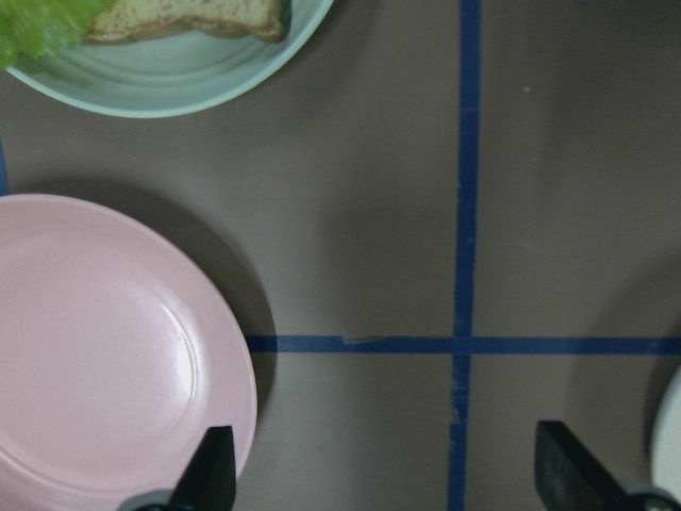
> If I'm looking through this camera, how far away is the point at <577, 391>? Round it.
about 0.28 m
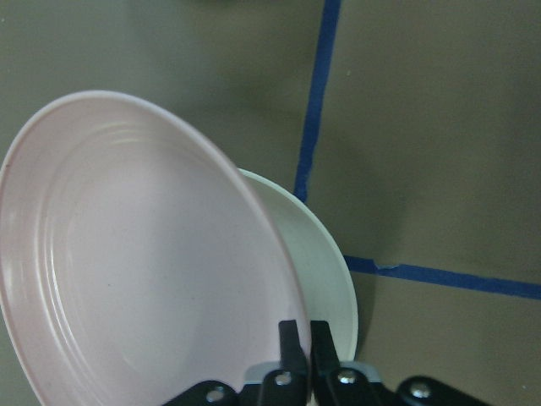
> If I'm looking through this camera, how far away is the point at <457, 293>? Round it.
about 0.27 m
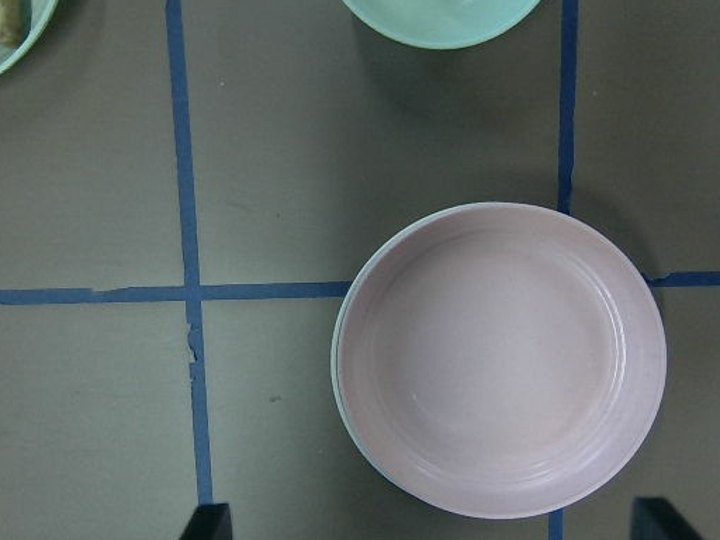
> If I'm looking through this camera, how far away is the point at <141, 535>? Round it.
about 0.46 m
